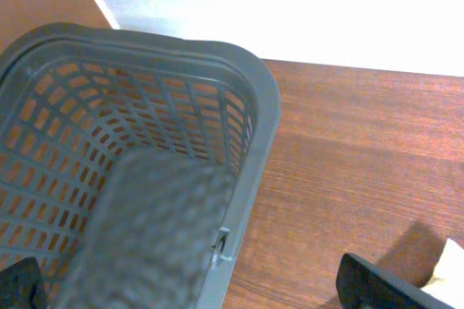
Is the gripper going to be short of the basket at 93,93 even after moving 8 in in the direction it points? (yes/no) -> Yes
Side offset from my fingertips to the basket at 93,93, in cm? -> With respect to the gripper tips, the lateral displacement of the basket at 93,93 is 13.7 cm left.
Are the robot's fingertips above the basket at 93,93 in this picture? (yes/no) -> No.
